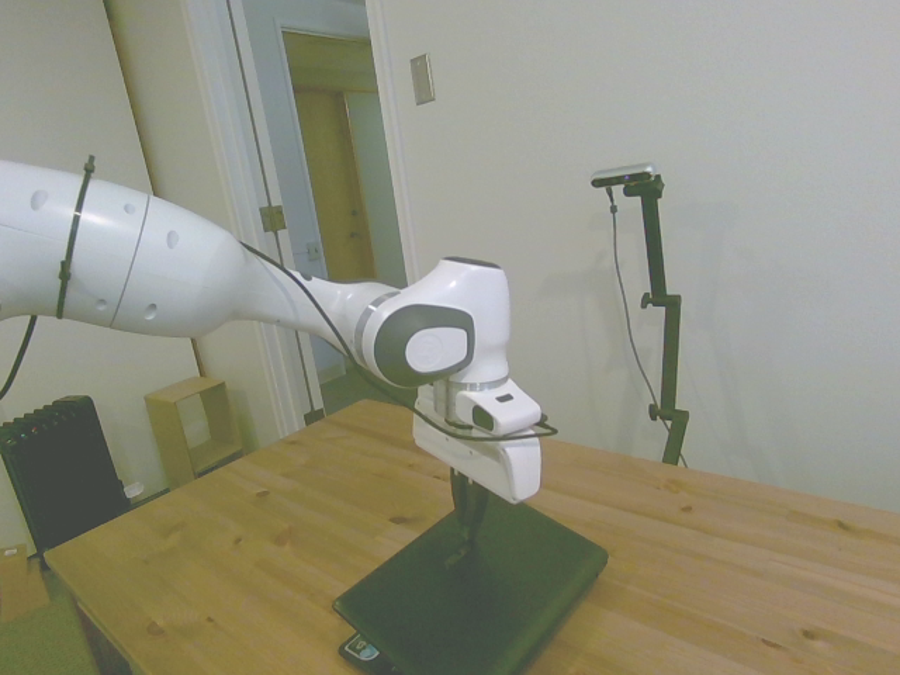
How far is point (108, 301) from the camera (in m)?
0.392
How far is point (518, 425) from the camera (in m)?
0.574
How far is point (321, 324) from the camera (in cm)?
60.7
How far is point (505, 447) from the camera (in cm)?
57.3
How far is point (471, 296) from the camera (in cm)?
56.9
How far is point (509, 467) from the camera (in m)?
0.575
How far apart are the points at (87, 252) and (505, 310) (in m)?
0.377
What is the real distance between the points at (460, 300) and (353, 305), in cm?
11.7
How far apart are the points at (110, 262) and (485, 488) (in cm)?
46.0
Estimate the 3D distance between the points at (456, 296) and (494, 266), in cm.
5.6
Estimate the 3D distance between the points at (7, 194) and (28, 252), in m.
0.038
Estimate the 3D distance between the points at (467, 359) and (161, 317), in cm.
28.1
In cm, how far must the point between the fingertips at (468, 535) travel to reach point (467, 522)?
3.0
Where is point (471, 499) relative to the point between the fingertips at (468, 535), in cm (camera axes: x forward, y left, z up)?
-3.4, -0.2, 5.4
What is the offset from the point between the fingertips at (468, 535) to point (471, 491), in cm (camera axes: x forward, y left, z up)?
-3.7, -0.2, 6.5
